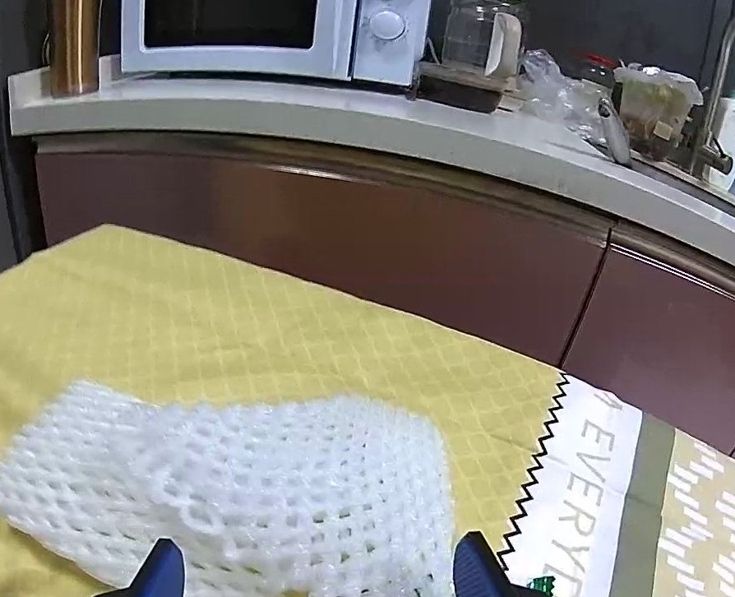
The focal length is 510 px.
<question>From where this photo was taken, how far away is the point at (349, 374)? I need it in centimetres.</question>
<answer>25.1 cm</answer>
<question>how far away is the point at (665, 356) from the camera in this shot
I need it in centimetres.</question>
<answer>56.1 cm</answer>
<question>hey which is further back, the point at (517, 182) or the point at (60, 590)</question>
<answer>The point at (517, 182)</answer>
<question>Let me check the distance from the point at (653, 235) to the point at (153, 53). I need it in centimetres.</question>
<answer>73.0 cm</answer>
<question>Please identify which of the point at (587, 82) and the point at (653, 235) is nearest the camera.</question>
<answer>The point at (653, 235)</answer>
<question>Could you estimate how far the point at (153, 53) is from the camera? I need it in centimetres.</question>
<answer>67.7 cm</answer>
